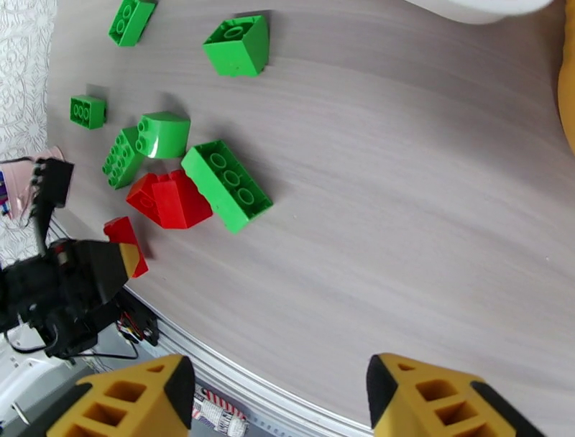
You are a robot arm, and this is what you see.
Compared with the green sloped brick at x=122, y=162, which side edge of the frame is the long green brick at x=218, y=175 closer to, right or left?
right
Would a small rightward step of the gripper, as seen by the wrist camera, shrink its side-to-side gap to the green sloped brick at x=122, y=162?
no
